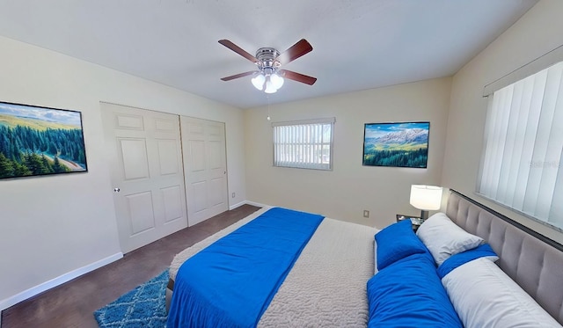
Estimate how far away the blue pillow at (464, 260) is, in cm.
110.2
